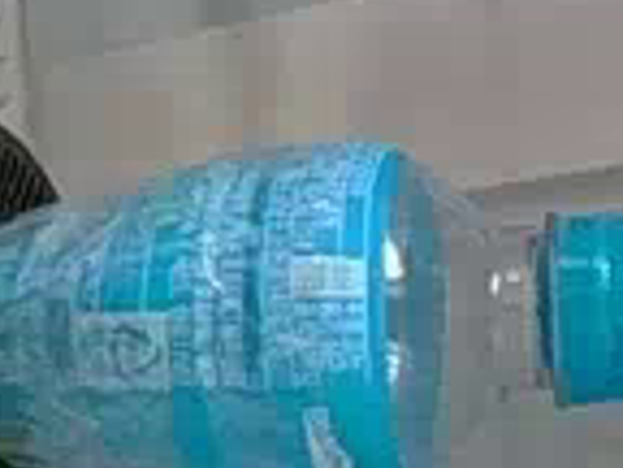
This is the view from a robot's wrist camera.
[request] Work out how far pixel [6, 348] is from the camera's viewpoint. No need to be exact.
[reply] 14 cm
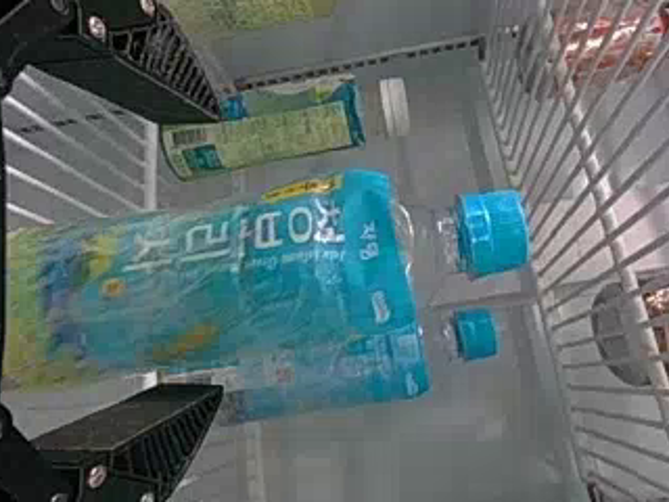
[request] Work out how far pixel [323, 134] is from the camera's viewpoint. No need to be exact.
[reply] 32 cm
